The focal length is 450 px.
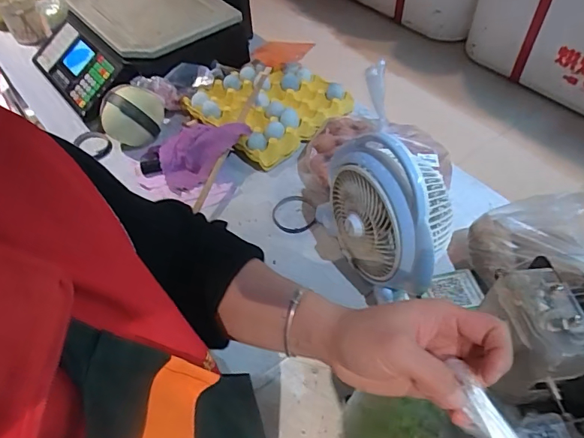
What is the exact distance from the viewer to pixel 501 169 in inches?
84.50

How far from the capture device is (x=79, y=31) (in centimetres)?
105.0

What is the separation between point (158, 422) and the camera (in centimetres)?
26.0

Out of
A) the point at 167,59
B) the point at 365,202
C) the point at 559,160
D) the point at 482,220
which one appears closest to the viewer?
the point at 365,202

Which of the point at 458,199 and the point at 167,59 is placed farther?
the point at 167,59

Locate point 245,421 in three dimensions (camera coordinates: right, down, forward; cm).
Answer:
(-3.4, 15.2, 33.6)

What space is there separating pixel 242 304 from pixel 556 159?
6.705ft

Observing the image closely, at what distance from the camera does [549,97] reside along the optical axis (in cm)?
214.7

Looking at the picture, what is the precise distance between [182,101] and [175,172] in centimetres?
18.2

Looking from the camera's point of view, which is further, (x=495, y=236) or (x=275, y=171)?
(x=275, y=171)

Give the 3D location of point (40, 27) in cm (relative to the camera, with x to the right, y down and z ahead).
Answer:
(-64.4, -49.0, 115.1)

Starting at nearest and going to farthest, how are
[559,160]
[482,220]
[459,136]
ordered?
1. [482,220]
2. [559,160]
3. [459,136]

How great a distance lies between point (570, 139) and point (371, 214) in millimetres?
1753

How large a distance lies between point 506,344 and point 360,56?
260.7 cm

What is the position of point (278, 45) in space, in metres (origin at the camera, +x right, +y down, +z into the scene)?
(-0.033, -0.432, 1.119)

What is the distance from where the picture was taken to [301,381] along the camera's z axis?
2.161 ft

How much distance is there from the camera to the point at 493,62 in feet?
7.54

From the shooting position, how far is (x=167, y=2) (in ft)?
3.59

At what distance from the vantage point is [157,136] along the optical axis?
0.95 metres

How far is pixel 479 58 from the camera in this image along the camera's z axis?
2.38m

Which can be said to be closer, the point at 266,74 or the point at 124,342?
the point at 124,342

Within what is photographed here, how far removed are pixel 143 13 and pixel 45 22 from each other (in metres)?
0.27

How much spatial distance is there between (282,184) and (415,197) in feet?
1.17
